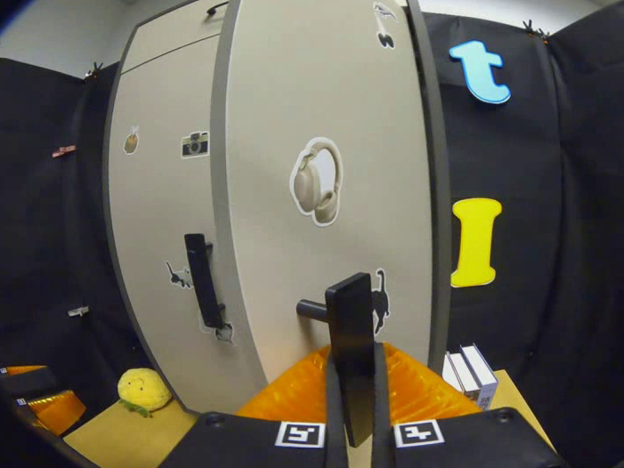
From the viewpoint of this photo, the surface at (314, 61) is 5.7 inches away.
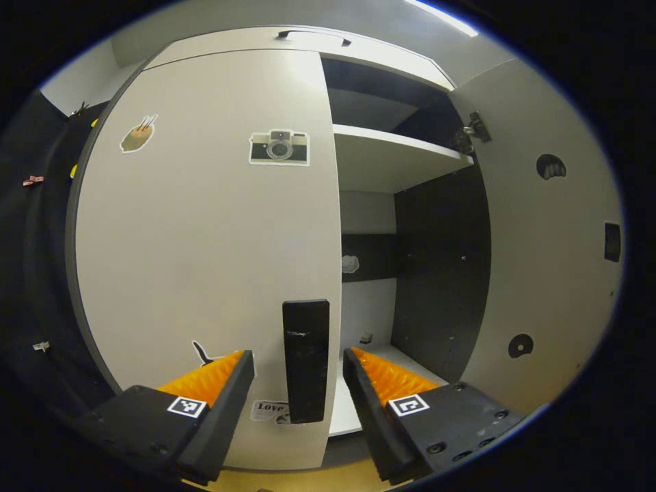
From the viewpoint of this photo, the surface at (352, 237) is 18.9 inches away.
